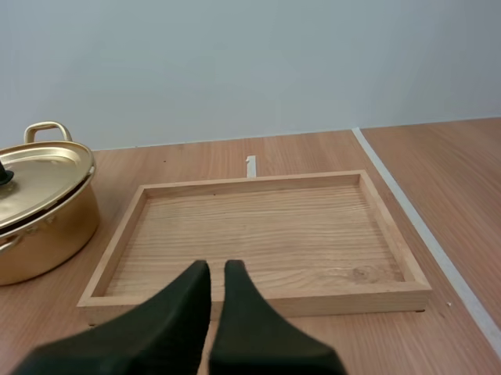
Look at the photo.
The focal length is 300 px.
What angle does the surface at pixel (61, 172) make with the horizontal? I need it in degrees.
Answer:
roughly 2°
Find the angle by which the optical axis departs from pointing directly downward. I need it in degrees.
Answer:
roughly 55°
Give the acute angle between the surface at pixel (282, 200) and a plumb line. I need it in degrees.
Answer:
roughly 88°
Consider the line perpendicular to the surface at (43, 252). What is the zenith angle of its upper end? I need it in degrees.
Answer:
roughly 78°
